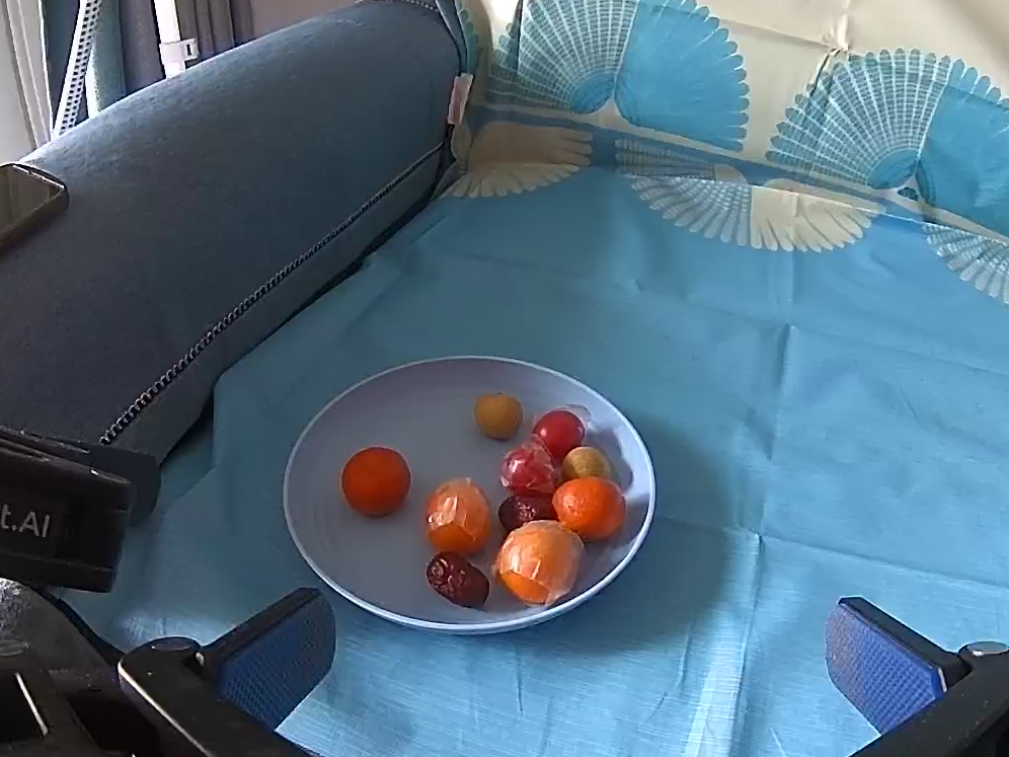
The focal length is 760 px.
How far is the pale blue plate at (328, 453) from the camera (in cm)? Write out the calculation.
True span ≈ 19.6 cm
Edge pixels: (283, 495), (655, 495)
Apparent span = 655 − 283 = 372 px
Depth = focal length × true span ÷ apparent span = 760 × 19.6 ÷ 372 = 40.0 cm
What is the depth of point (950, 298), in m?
0.606
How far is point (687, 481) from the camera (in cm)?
44.0
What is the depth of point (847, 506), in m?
0.431
